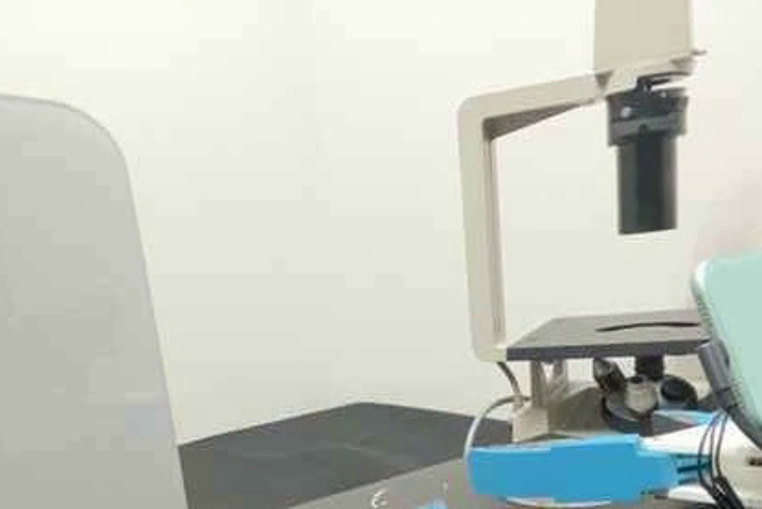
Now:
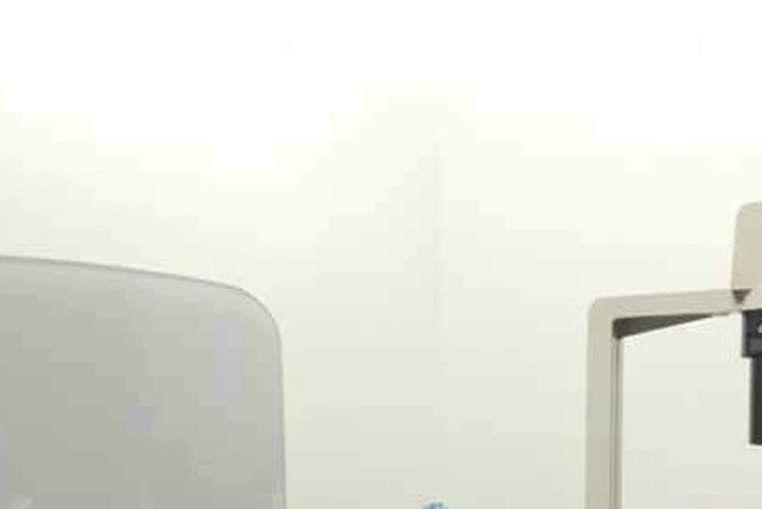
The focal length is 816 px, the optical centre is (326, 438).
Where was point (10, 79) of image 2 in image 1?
out of view
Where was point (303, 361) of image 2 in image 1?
[182, 207]
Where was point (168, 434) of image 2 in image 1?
[12, 274]
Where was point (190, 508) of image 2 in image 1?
[51, 351]
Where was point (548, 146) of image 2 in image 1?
out of view
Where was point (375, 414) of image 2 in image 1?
[265, 258]
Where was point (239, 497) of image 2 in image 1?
[105, 335]
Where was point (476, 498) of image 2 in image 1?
[375, 333]
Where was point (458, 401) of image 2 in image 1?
[348, 236]
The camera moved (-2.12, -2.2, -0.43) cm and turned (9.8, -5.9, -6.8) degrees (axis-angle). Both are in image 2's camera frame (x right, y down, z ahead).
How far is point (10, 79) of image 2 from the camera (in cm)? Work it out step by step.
In image 1: out of view, so can't triangulate
Estimated depth ≈ 107.0 cm
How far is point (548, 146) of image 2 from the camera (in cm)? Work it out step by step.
In image 1: out of view, so can't triangulate
Estimated depth ≈ 124.8 cm
